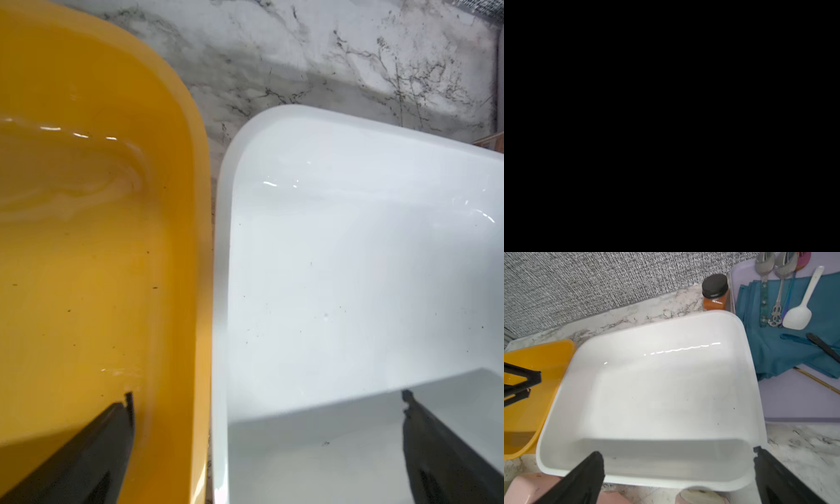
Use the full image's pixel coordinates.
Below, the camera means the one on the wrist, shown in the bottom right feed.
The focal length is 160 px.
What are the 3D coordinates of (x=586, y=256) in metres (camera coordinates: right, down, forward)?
(-0.245, -0.326, 0.447)

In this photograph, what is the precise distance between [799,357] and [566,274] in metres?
0.65

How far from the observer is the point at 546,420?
0.30 m

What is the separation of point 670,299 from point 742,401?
33.7 centimetres

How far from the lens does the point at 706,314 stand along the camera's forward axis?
27.5cm

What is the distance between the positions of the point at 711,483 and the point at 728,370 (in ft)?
0.60

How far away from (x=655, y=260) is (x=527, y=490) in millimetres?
531

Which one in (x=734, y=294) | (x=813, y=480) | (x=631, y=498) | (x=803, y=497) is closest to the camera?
(x=803, y=497)

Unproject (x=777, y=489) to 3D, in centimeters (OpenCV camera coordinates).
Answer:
(5.1, 5.0, 7.5)

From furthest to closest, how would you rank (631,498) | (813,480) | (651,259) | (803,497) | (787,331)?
(651,259) > (787,331) > (631,498) > (813,480) > (803,497)

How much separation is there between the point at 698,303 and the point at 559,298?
19.78 inches

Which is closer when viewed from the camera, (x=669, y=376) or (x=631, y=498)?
(x=631, y=498)

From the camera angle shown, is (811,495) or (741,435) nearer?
(811,495)

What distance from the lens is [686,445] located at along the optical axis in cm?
26.3

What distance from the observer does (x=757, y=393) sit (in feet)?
0.62

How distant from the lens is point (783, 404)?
0.779 ft

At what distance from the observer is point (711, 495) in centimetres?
17.2

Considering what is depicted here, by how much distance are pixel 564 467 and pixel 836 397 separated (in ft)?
1.38

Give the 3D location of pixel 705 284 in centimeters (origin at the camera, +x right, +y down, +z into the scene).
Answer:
(5.8, -14.9, 26.0)

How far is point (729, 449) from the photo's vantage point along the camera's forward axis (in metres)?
0.24

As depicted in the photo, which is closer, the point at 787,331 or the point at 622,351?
the point at 787,331

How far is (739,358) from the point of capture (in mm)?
245

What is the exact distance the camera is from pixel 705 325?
29.2 centimetres
